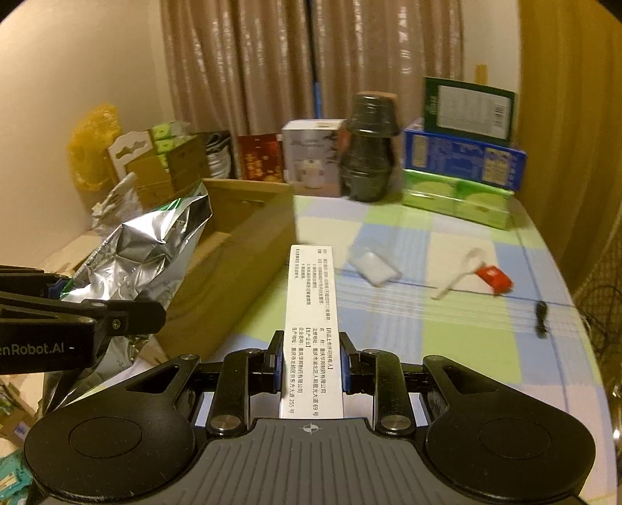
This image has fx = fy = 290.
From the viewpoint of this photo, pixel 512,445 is 41 millimeters away.
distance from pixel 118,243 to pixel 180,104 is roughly 2020 millimeters
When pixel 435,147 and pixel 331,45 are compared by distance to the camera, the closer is pixel 435,147.
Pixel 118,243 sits 134 millimeters from the camera.
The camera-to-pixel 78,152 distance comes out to 1060 millimeters.
